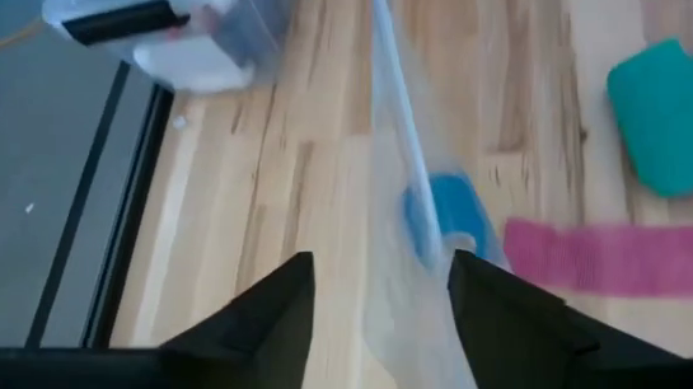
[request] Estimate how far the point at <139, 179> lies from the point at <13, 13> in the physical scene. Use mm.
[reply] Looks like 2791 mm.
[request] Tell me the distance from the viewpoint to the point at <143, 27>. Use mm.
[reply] The depth is 345 mm.
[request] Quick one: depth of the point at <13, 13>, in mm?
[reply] The camera is 2385 mm from the point at <13, 13>.
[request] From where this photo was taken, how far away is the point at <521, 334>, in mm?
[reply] About 70 mm.
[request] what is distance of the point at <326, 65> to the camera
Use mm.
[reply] That's 458 mm.
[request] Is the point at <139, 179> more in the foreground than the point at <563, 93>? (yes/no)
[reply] No
